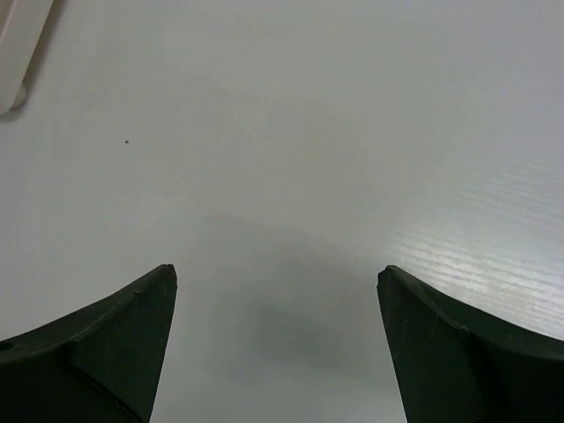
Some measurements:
Guess how far the point at (322, 331) is from the lens. (in centimeters) Number only.
Answer:
27.5
Can you estimate how far the point at (235, 8) is from the point at (330, 15)? (in centimeters) Number only.
Answer:
8.7
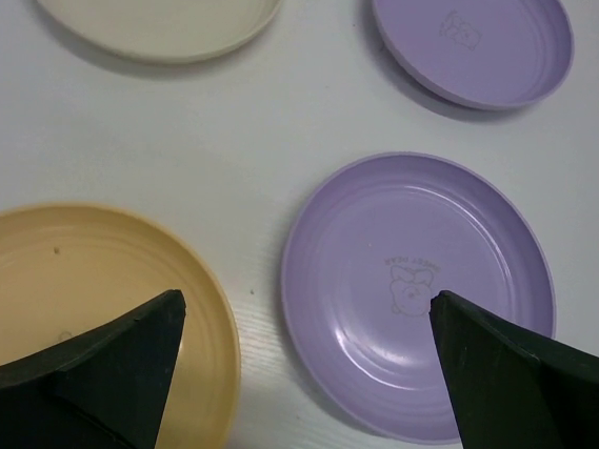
Guess how far the point at (228, 75) is from the lens. (in centimeters) Number only.
Answer:
33.0
Can you estimate how far the point at (462, 370) is from the point at (61, 347)? (in centimeters) Number only.
Answer:
10.4
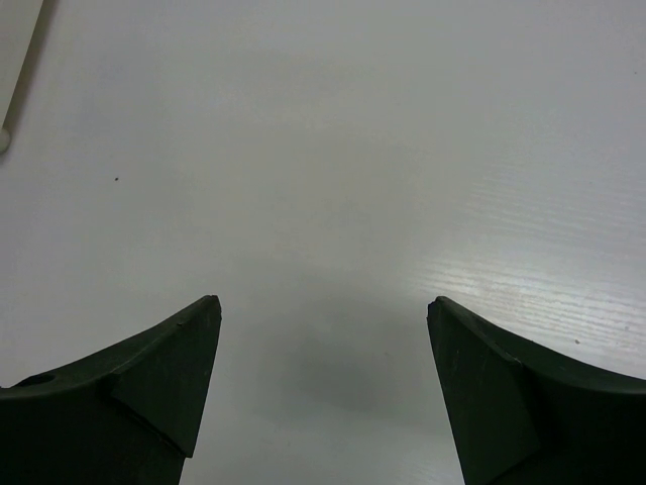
Guess how far the point at (67, 295) is from the lens. (in centimeters) Number only.
Answer:
34.4
Can you estimate how far the point at (256, 219) is from the point at (617, 52)? (in centimeters) Number only.
Answer:
27.5
